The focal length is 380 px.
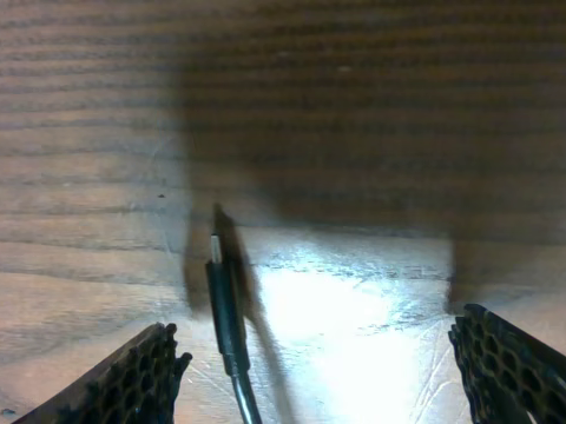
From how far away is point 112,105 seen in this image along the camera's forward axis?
92 millimetres

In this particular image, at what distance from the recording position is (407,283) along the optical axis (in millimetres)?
100

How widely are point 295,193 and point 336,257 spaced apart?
2.0cm

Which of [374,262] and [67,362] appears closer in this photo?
[374,262]

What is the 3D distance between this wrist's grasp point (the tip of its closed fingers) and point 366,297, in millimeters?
23

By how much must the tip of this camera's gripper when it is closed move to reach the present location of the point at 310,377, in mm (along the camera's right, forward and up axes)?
(4, 21, -16)

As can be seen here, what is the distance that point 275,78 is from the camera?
0.278ft

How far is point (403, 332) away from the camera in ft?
0.346

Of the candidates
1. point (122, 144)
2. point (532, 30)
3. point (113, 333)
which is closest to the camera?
point (532, 30)

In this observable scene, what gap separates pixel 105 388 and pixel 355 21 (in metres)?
0.086

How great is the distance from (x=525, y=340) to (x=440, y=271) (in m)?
0.025

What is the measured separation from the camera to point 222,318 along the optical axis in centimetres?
10.4

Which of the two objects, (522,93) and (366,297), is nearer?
(522,93)

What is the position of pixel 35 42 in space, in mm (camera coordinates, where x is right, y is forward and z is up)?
(-56, 88, 38)

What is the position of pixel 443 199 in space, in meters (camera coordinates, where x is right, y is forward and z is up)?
(0.039, 0.090, 0.003)

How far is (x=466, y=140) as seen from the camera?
8.4 cm

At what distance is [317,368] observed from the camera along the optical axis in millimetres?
114

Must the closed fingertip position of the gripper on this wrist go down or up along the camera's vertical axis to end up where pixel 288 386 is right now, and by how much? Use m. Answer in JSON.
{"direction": "down", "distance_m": 0.020}

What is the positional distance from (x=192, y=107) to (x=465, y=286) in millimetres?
82

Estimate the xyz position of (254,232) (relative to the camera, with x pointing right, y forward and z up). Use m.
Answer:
(-0.007, 0.100, -0.005)

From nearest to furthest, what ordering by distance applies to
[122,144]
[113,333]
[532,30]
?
[532,30]
[122,144]
[113,333]

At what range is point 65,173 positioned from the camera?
100mm

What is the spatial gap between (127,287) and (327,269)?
58mm

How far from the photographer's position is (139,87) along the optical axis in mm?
89

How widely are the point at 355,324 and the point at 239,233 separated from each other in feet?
0.135

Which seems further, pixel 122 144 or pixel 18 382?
pixel 18 382

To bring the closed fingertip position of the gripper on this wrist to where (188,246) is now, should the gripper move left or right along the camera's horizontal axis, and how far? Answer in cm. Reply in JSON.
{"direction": "left", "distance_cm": 3.0}
